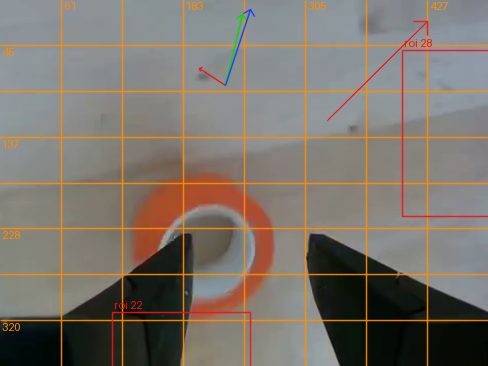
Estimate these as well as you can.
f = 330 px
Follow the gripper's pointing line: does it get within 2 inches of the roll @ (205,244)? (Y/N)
Y

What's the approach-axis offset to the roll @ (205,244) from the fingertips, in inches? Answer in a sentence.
Depth-wise, along the approach, the roll @ (205,244) lies in front of the fingers by 1.9 inches.

